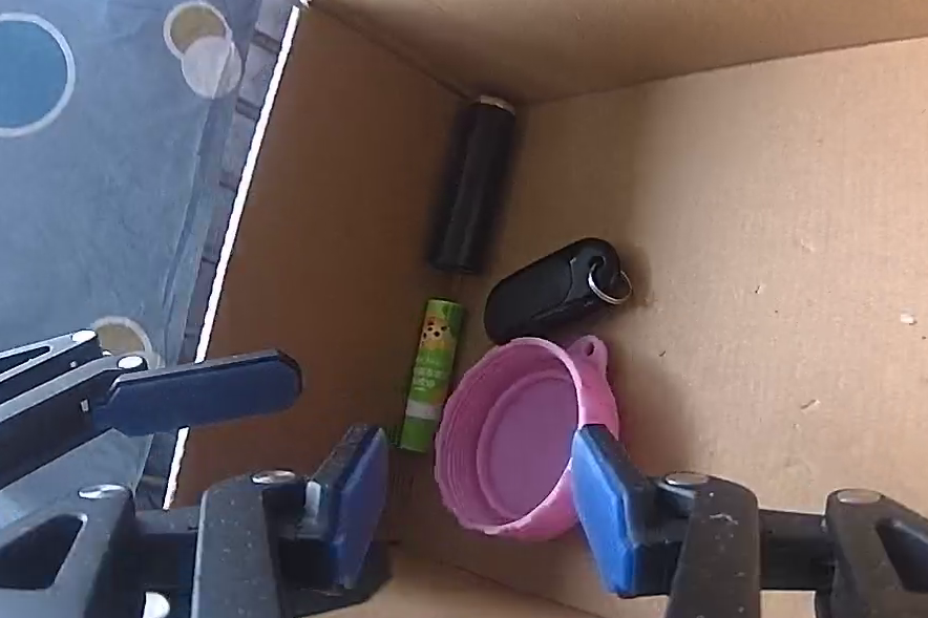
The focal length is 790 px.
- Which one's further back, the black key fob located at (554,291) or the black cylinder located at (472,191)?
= black cylinder
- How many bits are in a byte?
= eight bits
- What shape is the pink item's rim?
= round
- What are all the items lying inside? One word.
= box
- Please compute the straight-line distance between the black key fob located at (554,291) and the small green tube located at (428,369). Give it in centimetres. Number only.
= 7.1
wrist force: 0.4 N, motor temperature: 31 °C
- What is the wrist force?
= 0.4 N
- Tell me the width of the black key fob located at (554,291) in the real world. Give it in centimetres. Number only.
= 3.0
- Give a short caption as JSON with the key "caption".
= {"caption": "A gripper reaching into a cardboard box of small items"}
